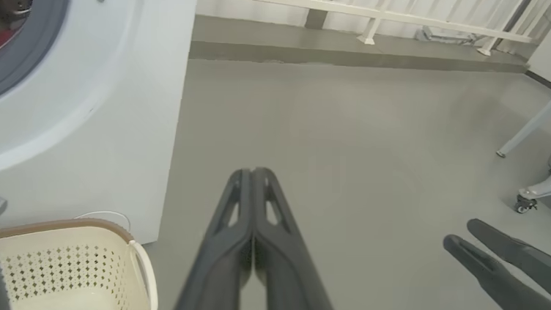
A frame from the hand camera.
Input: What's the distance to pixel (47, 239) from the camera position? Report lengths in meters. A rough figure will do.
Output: 0.49 meters.
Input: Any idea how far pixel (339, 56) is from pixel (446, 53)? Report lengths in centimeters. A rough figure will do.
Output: 84 centimeters.
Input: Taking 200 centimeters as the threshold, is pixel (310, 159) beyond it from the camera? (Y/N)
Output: N.
